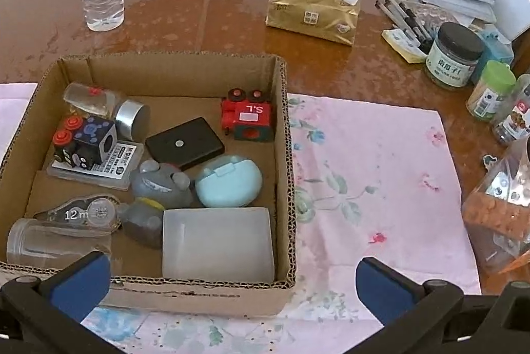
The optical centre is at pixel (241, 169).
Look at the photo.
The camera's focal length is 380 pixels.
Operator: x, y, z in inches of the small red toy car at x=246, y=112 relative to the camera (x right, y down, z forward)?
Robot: 0.4, -2.2, 14.9
